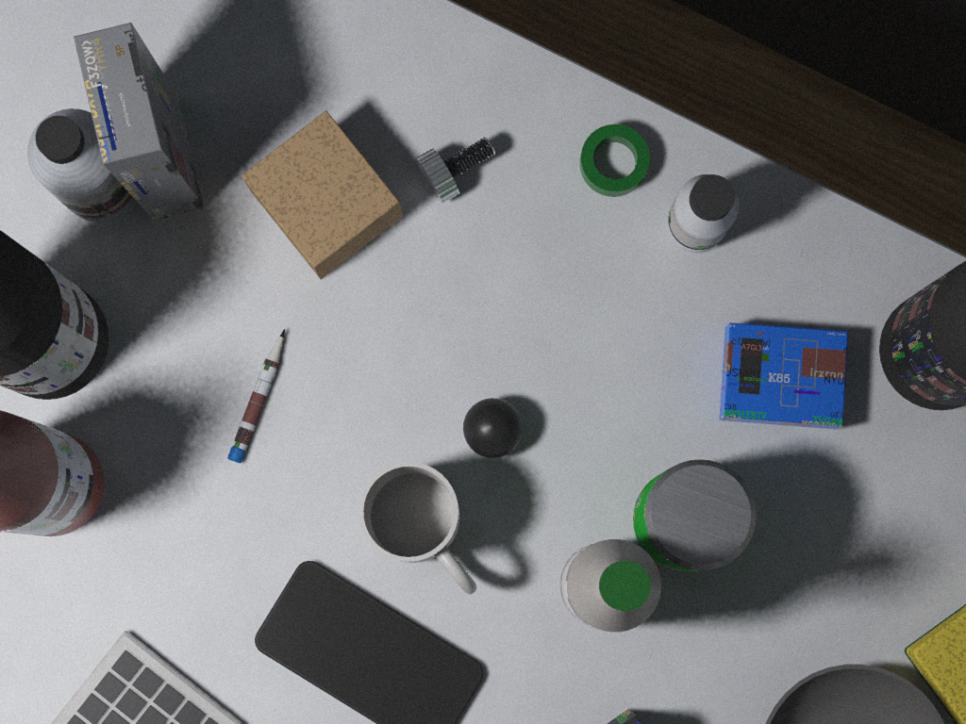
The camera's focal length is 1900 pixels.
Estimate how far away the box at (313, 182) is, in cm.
134.5
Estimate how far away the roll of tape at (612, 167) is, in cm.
141.8
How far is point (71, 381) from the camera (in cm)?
133.8
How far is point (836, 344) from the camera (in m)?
1.357
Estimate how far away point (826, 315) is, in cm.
138.8
